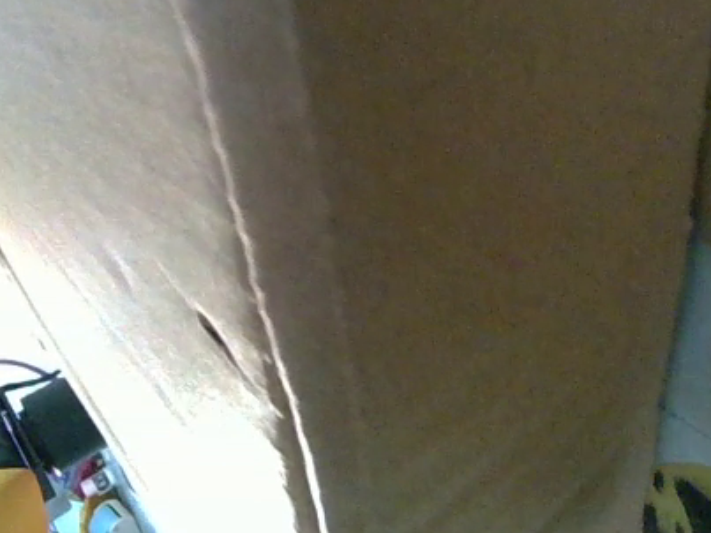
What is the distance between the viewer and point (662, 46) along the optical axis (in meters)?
0.063

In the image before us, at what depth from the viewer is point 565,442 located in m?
0.087

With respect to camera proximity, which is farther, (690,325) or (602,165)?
(690,325)

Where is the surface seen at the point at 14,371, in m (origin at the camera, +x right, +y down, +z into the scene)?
(-0.266, 0.082, 0.532)

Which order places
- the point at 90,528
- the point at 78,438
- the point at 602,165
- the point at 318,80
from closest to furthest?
the point at 318,80, the point at 602,165, the point at 78,438, the point at 90,528

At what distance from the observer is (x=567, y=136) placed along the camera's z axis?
61 millimetres

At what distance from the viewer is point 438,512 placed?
3.04 inches

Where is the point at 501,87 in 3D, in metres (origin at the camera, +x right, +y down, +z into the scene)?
(0.011, -0.014, 0.054)

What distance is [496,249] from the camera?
6.2cm

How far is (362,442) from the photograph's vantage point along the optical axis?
2.55 inches

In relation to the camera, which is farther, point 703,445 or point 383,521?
point 703,445

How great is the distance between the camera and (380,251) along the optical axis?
5.4cm

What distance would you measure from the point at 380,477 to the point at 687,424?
0.059 m

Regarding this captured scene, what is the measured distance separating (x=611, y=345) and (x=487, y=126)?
0.040m

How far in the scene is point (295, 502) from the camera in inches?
2.96

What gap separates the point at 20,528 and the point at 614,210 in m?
0.081

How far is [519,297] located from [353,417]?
2.0 cm

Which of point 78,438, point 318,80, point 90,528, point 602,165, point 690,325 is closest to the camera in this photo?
point 318,80

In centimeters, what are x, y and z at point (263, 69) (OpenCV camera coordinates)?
(-0.6, -1.3, 4.5)

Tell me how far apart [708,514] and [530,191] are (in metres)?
0.047

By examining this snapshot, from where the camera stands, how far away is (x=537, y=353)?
74mm

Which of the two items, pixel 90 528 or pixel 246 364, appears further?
pixel 90 528
